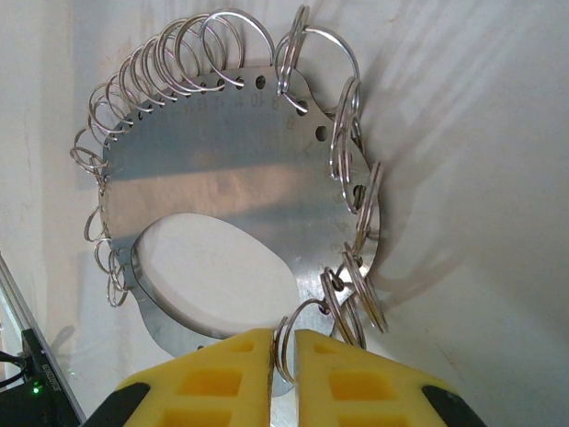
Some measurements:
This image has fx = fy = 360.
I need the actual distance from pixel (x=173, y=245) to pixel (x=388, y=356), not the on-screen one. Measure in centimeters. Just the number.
11
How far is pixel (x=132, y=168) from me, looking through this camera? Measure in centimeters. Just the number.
18
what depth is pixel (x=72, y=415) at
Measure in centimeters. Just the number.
34
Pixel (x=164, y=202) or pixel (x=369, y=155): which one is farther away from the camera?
pixel (x=164, y=202)
